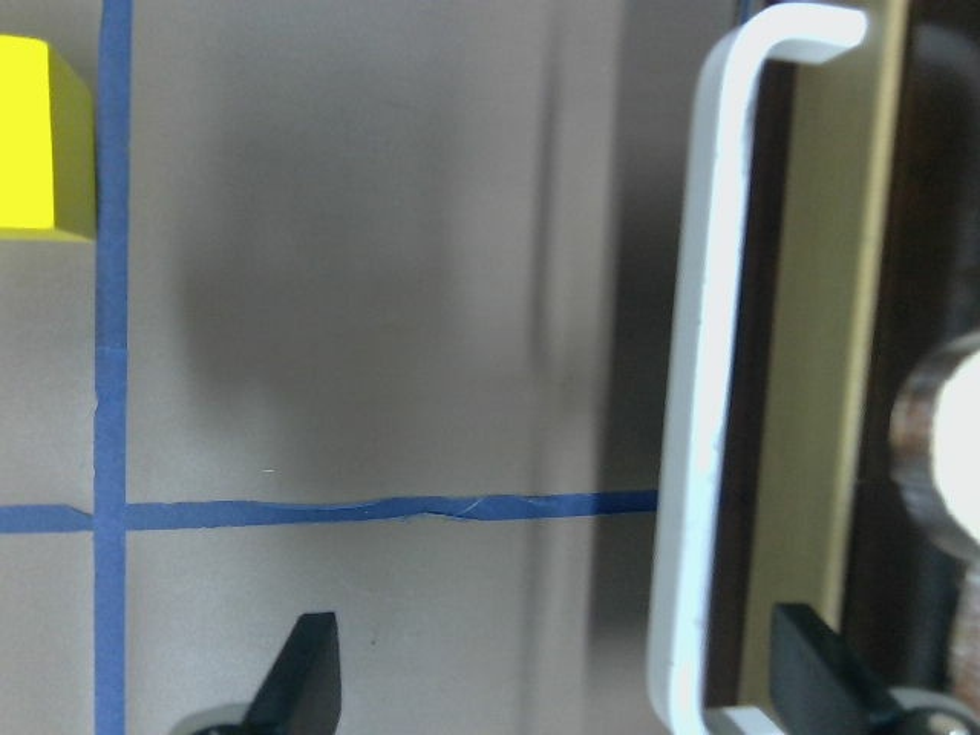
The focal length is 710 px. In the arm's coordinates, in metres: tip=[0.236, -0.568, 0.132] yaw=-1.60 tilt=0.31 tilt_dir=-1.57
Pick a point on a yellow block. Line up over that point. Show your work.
Yellow block: at (46, 121)
Spot straight below the gripper: (421, 476)
Gap right in the picture ≈ -0.117 m
Gap up in the picture ≈ 0.125 m
Picture right, in the arm's axes = (cos(yaw), sin(yaw)) = (cos(-1.60), sin(-1.60)) = (-0.029, -1.000)
Picture up, in the arm's axes = (-sin(yaw), cos(yaw)) = (1.000, -0.029)
Move = gap right × picture right + gap up × picture up = -0.117 × (-0.029, -1.000) + 0.125 × (1.000, -0.029) = (0.128, 0.113) m
New position = tip + move = (0.236, -0.568) + (0.128, 0.113) = (0.364, -0.455) m
Distance to move = √(0.128² + 0.113²) = 0.171 m
Lined up to begin with (within 0.02 m)? 0.171 ≥ 0.02, so no
